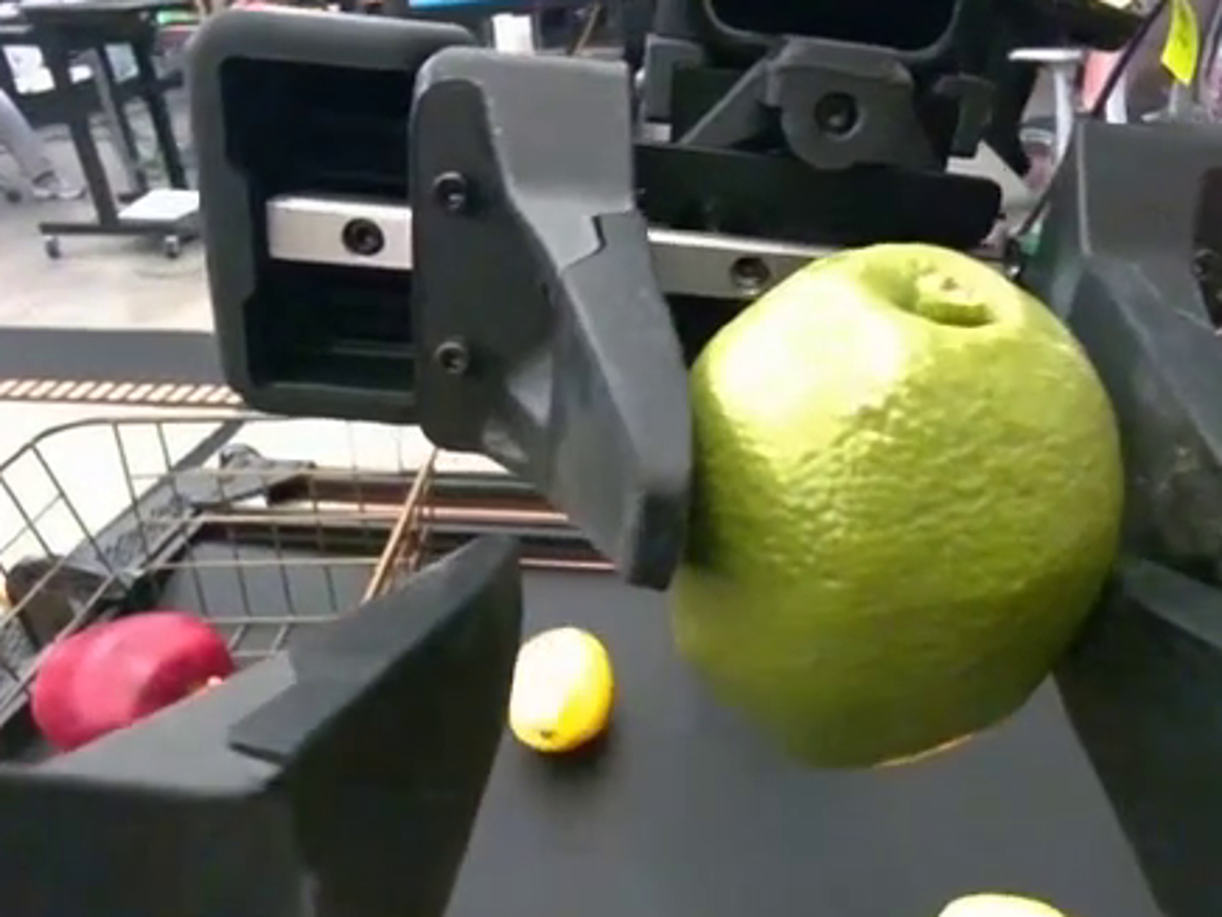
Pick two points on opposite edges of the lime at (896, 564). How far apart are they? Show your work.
True span ~ 5.2 cm
Opposite edges: (881, 760), (922, 246)
Apparent span = sqrt((922 - 881)**2 + (760 - 246)**2) = 516 px
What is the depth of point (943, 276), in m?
0.089
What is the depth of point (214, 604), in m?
0.543
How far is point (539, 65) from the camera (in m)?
0.119
